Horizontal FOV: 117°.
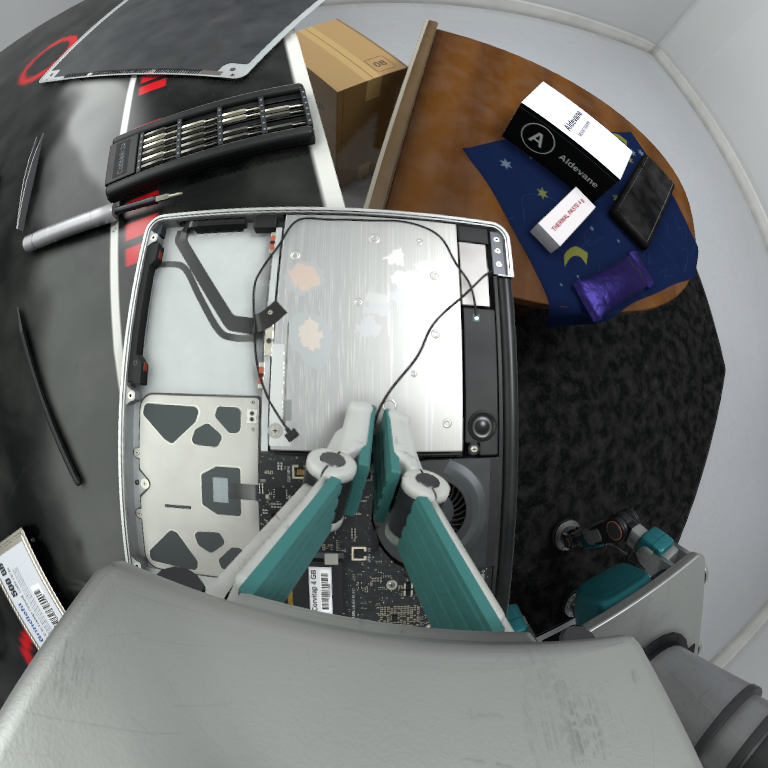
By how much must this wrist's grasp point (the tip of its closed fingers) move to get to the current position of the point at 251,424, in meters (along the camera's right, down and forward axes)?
(-0.066, -0.005, 0.022)

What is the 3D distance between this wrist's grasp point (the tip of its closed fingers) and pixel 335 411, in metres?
0.031

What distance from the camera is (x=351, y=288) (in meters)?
0.198

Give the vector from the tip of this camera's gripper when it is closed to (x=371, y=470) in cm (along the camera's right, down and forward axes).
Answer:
(-0.2, 1.7, 1.7)

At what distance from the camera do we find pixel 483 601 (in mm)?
77

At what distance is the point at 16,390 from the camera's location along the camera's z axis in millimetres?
184

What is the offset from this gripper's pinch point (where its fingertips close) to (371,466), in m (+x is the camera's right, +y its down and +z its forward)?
(-0.002, 0.015, 0.018)

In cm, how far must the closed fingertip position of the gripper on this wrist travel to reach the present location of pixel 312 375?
4.9

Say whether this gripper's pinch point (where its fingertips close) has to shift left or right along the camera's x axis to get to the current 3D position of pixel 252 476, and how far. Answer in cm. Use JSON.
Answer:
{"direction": "left", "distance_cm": 6.6}

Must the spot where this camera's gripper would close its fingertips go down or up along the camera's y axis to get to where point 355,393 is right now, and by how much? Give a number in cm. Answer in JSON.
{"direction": "up", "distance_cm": 2.2}

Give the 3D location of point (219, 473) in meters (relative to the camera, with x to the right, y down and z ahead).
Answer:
(-0.089, 0.048, 0.187)

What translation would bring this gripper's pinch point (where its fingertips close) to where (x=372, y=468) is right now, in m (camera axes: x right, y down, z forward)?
(-0.001, 0.016, 0.018)

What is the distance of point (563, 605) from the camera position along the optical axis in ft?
3.111

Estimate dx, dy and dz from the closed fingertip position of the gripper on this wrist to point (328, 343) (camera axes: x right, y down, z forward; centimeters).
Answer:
(-2.4, -4.8, 2.3)

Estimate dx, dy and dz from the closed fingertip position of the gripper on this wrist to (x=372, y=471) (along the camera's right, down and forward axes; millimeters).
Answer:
(-1, 17, 17)

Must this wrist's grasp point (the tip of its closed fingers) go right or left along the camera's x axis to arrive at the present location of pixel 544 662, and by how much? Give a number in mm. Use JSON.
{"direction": "right", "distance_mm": 30}

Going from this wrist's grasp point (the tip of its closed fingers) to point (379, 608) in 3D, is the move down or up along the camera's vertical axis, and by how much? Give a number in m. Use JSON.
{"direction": "down", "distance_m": 0.098}
